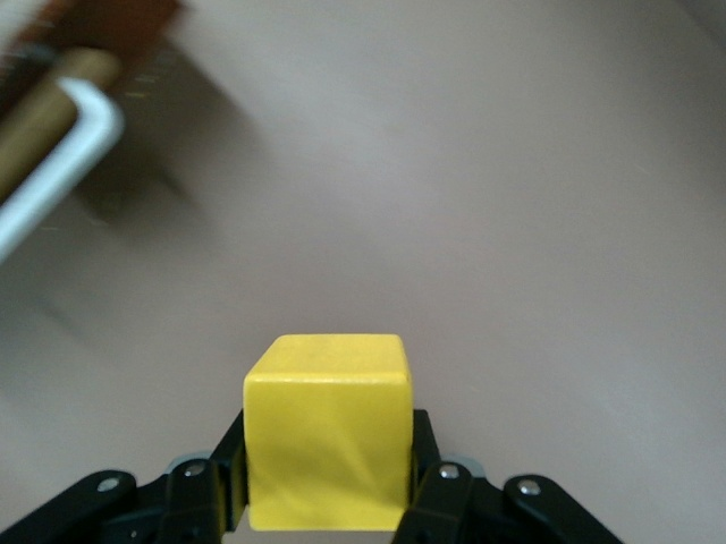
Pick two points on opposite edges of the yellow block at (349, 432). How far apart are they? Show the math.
True size ≈ 5.2 cm
Endpoints: (245, 432), (412, 432)
Size in pixels = 412 - 245 = 167 px
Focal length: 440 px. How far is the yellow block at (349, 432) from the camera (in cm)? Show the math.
Depth = focal length × true size / size in pixels = 440 × 5.2 / 167 = 13.7 cm
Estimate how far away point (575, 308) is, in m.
0.409
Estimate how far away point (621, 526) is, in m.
0.419
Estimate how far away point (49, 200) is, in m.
0.267
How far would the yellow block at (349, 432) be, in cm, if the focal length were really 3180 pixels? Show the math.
Depth = focal length × true size / size in pixels = 3180 × 5.2 / 167 = 99.0 cm
